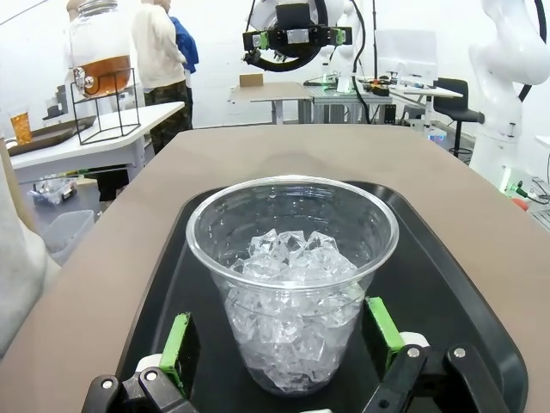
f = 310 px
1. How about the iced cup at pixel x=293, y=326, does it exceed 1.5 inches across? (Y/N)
Y
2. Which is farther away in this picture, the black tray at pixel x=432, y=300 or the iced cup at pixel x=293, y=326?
Comparing the iced cup at pixel x=293, y=326 and the black tray at pixel x=432, y=300, the more distant object is the black tray.
